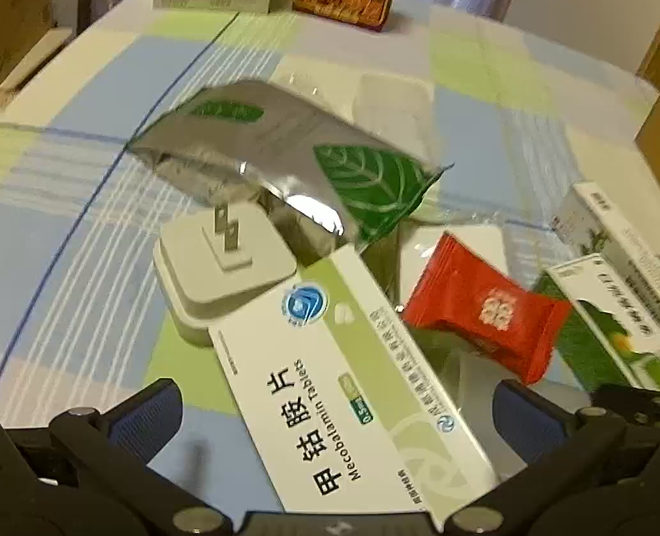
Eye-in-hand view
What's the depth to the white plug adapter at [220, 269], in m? ~0.209 meters
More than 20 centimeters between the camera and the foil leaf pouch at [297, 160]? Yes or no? yes
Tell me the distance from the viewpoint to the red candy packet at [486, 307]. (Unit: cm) ~19.7 centimeters
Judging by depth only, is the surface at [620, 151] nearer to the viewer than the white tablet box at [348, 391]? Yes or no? no
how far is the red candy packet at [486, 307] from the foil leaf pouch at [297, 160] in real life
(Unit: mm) ~120 millimeters
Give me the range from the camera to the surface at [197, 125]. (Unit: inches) ~10.7 inches
